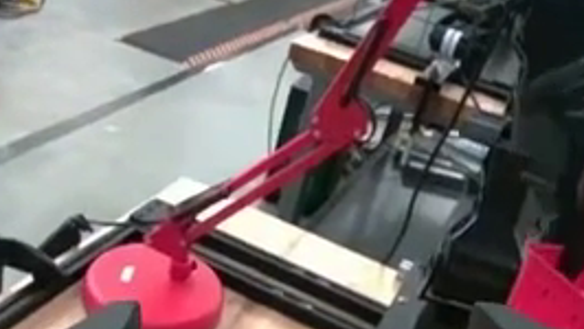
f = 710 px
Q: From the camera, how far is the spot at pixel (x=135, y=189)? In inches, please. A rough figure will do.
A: roughly 105 inches
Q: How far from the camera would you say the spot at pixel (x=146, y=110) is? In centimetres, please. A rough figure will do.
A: roughly 334 centimetres
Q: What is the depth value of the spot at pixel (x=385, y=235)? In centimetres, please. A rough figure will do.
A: roughly 248 centimetres
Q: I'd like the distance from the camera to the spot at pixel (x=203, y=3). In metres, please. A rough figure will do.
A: roughly 5.11 metres
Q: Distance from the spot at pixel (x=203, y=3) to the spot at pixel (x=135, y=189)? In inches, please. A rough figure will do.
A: roughly 108 inches
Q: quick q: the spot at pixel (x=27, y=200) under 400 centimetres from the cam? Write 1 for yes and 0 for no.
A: 1
